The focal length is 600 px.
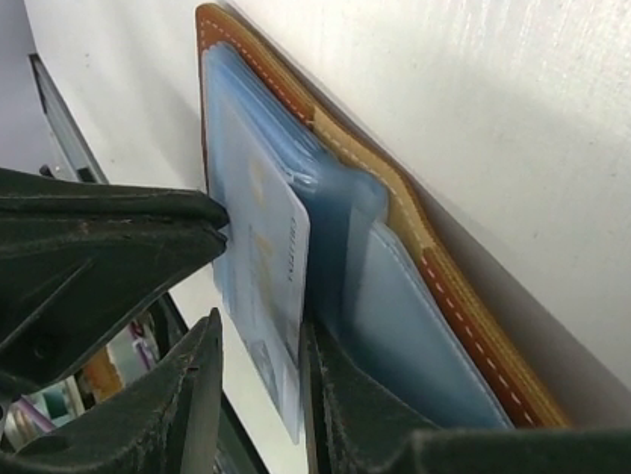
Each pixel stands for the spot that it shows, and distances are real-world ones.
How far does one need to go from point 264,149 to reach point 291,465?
0.162 metres

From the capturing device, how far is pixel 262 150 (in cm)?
13.1

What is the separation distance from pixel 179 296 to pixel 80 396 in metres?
2.231

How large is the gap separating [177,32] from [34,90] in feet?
1.772

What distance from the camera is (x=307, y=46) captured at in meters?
0.128

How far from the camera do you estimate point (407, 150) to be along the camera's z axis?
10.9cm

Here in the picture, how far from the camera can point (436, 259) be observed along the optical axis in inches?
4.04

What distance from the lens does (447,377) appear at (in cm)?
10.2

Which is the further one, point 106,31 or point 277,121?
point 106,31

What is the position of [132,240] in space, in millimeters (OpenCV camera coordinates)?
(-50, 1, 161)

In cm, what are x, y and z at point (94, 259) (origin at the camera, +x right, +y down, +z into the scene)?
(-6.3, 0.6, 16.5)

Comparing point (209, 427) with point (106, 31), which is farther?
point (106, 31)

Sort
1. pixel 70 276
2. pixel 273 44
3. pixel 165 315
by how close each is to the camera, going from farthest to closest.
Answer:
pixel 165 315, pixel 70 276, pixel 273 44

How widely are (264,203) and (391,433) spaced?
75 mm

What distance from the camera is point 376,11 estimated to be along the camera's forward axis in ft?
0.343

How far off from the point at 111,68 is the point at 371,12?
0.235m

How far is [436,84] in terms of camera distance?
0.097m

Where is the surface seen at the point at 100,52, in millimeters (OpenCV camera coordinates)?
(-116, -99, 315)

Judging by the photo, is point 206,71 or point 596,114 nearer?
point 596,114

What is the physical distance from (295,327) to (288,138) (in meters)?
0.047

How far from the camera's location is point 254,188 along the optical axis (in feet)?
0.471

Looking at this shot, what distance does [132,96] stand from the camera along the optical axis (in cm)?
28.4

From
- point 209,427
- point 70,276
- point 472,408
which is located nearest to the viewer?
point 472,408
